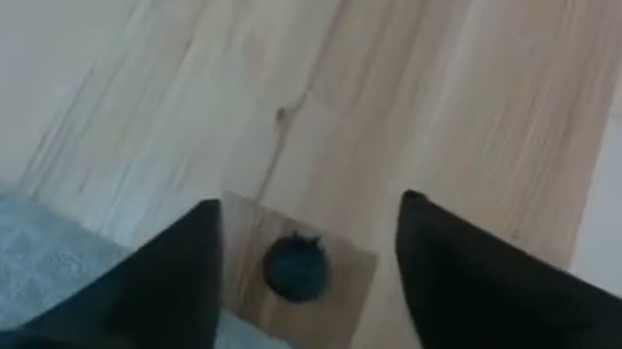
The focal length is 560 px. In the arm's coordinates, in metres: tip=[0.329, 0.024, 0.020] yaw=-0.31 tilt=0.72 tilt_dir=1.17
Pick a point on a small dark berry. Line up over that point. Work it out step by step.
Small dark berry: at (294, 266)
Spot straight below the gripper: (289, 242)
Offset right in the picture ≈ 0.002 m
Offset up in the picture ≈ -0.006 m
Picture right, in the arm's axes = (cos(yaw), sin(yaw)) = (cos(-0.31), sin(-0.31)) = (0.952, -0.305)
Picture up, in the arm's axes = (-sin(yaw), cos(yaw)) = (0.305, 0.952)
Move = offset right · picture right + offset up · picture up = 0.002 · (0.952, -0.305) + (-0.006) · (0.305, 0.952) = (0.000, -0.006) m
Goal = tip + move = (0.329, 0.024) + (0.000, -0.006) = (0.329, 0.018) m
Length of the move = √(0.000² + (-0.006)²) = 0.006 m
Lined up before moving (within 0.02 m)? 0.006 < 0.02, so yes
